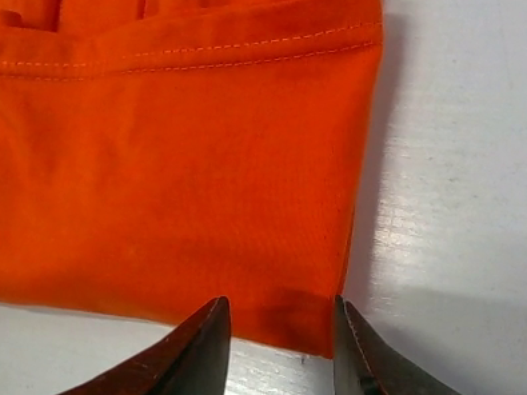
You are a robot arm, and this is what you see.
1. gap between jaw tips and the orange t-shirt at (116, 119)? Answer in cm.
approximately 11.1 centimeters
